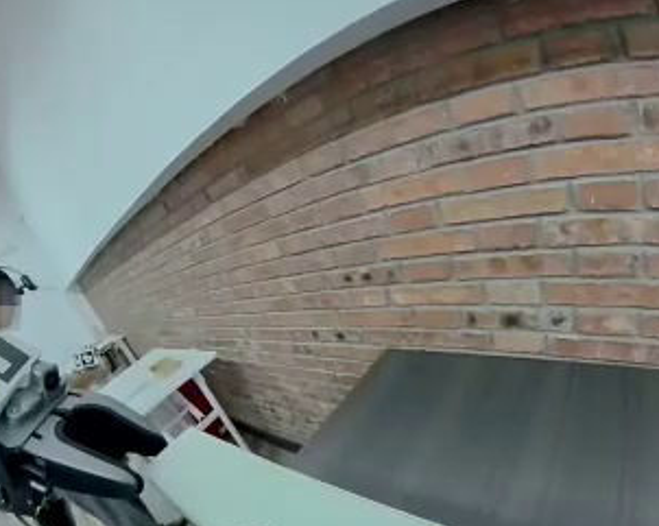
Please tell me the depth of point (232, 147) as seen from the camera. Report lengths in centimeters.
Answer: 95.1 cm
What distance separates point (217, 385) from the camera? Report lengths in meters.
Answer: 1.848 m
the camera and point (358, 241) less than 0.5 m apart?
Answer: Nope
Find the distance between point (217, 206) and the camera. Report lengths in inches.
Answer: 43.6 in
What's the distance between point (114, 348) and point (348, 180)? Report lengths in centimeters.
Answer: 304.8 cm
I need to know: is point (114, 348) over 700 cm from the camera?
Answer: Nope
